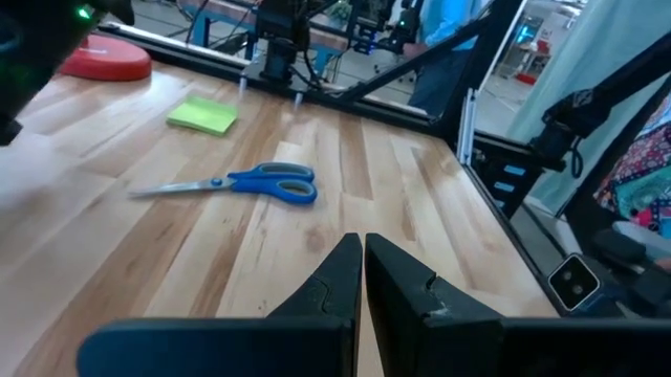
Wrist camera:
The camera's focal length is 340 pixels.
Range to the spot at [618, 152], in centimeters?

approx. 209.6cm

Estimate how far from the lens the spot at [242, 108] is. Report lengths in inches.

approx. 21.8in

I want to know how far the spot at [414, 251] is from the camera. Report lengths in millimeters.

approx. 356mm

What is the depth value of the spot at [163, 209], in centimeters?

approx. 30.6cm

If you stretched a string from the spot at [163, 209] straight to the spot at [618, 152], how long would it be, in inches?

approx. 103.5in

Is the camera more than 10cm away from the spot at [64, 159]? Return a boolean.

true

